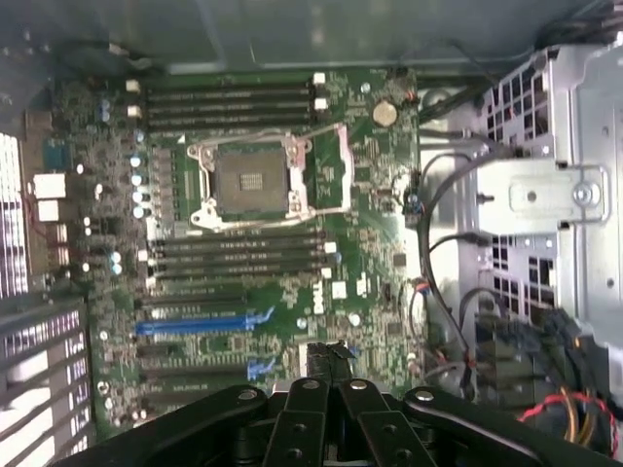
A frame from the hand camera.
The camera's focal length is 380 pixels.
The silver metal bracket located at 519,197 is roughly 48mm across.
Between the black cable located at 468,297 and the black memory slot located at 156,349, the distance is 262mm.
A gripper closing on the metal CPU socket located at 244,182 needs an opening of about 59mm.
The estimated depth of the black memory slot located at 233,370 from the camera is 321mm.
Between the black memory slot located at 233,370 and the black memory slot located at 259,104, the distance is 222mm.
